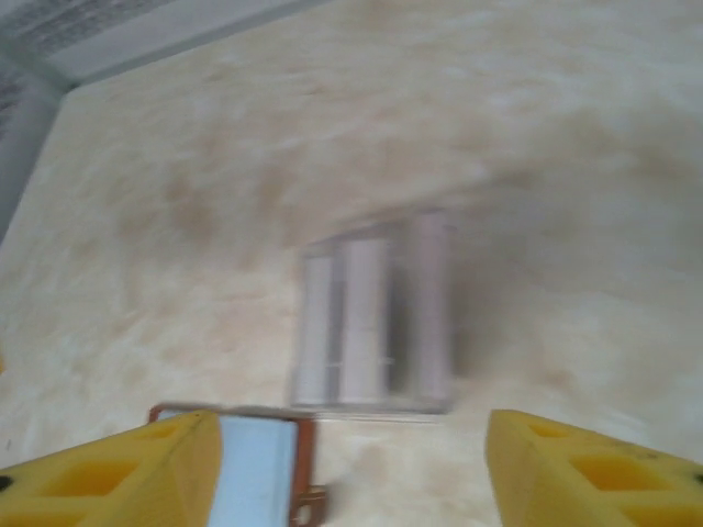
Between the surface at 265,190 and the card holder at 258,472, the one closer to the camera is the card holder at 258,472.
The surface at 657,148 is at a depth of 24.3 cm.
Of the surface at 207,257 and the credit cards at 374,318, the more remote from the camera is the surface at 207,257.
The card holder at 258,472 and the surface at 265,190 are 22.8 cm apart.
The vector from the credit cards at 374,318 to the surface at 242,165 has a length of 25.8 cm.
